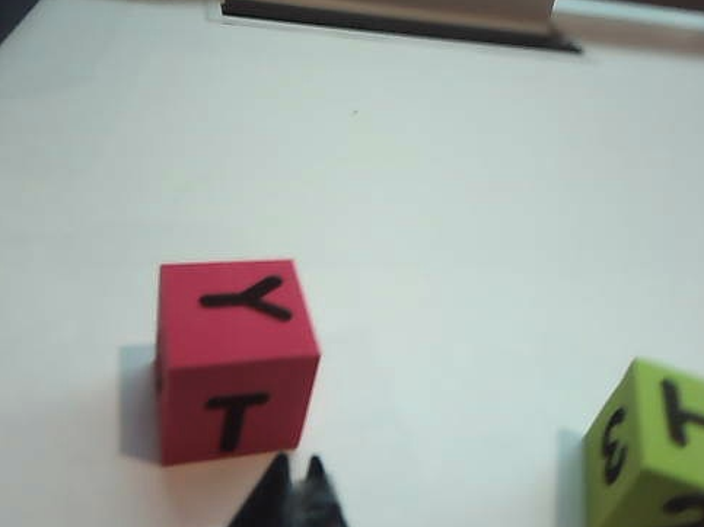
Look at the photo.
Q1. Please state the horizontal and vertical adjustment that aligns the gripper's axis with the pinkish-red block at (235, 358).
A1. 32 millimetres left and 64 millimetres down

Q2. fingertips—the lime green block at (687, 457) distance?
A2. ~177 millimetres

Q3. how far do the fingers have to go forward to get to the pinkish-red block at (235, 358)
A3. ~99 millimetres

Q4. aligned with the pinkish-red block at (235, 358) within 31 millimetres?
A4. No

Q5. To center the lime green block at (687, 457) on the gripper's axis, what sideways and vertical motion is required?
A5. 116 millimetres right and 97 millimetres down

